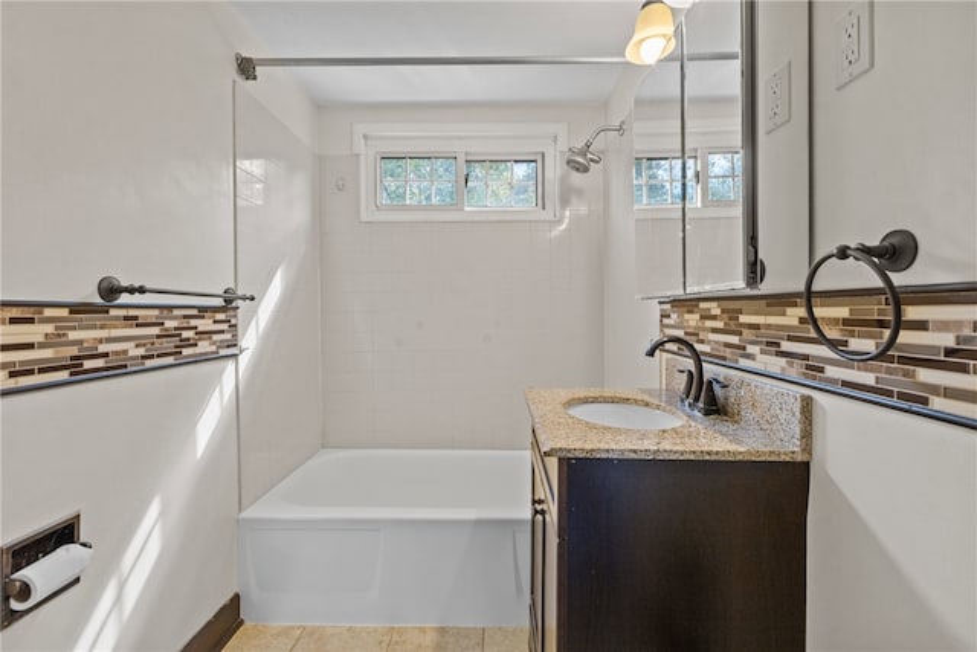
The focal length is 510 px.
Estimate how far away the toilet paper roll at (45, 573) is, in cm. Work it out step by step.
Edges: (8, 601), (94, 551)
True span ≈ 22.0 cm
Apparent span = √((94 - 8)² + (601 - 551)²) = 99 px
Depth = focal length · true span / apparent span = 510 · 22.0 / 99 = 113.3 cm
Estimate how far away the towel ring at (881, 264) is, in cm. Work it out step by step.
Edges: (861, 242), (861, 362)
True span ≈ 17.9 cm
Apparent span = 362 - 242 = 120 px
Depth = focal length · true span / apparent span = 510 · 17.9 / 120 = 76.1 cm
